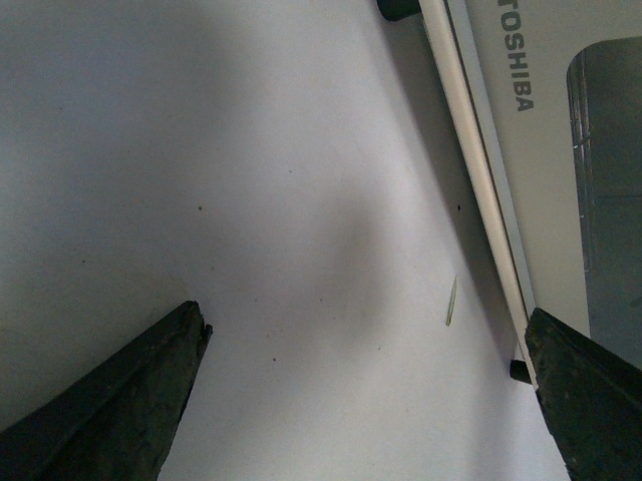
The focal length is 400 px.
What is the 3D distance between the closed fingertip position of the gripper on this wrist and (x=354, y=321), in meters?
0.061

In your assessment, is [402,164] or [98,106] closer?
[98,106]

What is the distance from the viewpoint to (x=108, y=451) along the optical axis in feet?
0.215

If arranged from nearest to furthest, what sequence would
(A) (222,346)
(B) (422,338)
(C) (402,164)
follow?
(A) (222,346) < (C) (402,164) < (B) (422,338)

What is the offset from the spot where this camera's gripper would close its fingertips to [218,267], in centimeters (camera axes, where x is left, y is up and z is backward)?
(3.8, 1.3, -0.6)

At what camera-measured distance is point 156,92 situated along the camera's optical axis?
9.4cm

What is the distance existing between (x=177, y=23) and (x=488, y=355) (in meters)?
0.287

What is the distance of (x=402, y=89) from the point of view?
0.188 m

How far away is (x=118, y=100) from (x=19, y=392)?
0.062m

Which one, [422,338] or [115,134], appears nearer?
[115,134]

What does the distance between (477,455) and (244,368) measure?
0.802 ft

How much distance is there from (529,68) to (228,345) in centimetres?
12.9

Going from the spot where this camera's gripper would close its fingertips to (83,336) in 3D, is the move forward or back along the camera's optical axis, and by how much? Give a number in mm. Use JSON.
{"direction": "back", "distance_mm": 19}

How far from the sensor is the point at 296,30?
0.131 meters

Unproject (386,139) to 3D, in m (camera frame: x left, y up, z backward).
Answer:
(-0.029, 0.047, -0.178)

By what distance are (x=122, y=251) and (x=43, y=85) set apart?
0.036 m

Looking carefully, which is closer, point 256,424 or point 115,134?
point 115,134

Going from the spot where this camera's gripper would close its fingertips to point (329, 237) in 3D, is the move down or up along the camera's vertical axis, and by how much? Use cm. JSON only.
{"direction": "up", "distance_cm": 2.1}

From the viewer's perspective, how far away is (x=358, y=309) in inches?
6.42

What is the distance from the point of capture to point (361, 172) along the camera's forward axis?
0.533ft

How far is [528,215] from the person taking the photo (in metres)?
0.173

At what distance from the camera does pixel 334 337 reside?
0.151 m

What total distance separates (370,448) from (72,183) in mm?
154

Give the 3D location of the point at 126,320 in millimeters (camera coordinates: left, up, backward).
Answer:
(44, -17, -90)

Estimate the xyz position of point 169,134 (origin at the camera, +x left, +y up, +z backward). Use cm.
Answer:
(3.7, 2.7, -9.7)

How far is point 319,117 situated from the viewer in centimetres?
14.1

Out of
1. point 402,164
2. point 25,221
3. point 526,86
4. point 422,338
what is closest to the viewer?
point 25,221
